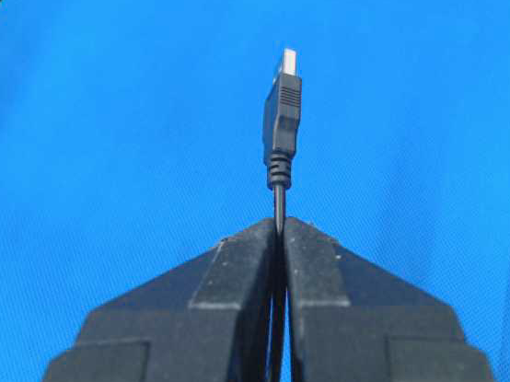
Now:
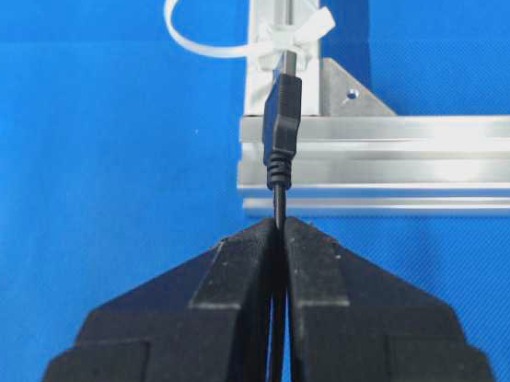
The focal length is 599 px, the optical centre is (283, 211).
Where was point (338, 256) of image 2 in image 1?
on the gripper
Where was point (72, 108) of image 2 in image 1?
out of view
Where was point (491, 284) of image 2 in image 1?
out of view
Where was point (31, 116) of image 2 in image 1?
out of view
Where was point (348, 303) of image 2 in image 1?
on the gripper
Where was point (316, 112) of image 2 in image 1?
out of view
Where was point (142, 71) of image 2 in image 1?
out of view
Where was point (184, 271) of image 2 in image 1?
on the gripper
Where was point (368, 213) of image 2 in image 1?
out of view
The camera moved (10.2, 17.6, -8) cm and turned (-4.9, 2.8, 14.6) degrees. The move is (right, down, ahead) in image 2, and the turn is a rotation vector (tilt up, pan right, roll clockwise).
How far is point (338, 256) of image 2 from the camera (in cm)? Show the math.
Match in image 1: it moves with the camera, so can't triangulate
Estimated depth ~ 11.2 cm
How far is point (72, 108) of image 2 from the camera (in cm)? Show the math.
Match in image 1: out of view, so can't triangulate
Estimated depth ~ 26.8 cm
